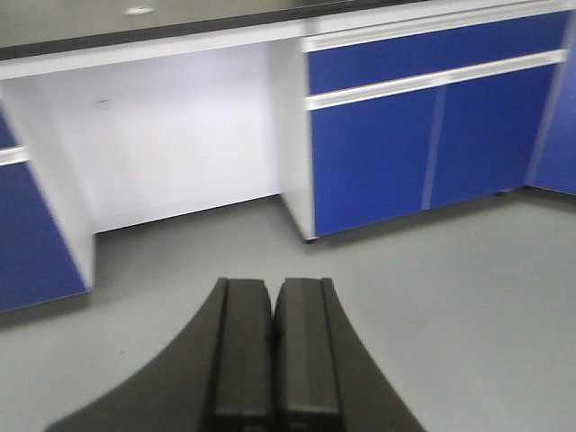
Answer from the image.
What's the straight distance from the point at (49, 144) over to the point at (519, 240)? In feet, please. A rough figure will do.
5 feet
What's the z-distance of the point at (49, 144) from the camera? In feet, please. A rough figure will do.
4 feet
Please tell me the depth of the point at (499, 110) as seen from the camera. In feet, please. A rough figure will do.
4 feet
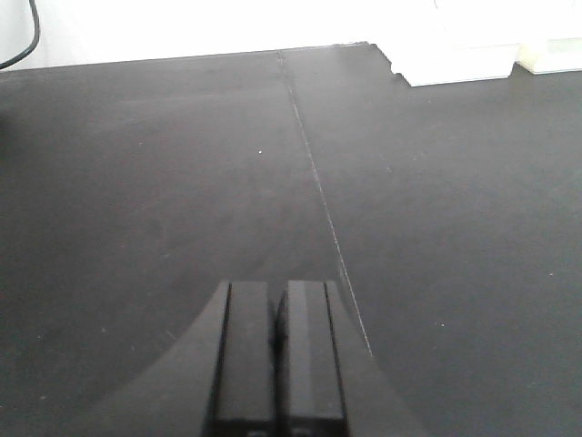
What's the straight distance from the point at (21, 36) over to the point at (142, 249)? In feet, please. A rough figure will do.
2 feet
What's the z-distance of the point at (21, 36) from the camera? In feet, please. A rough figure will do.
2 feet
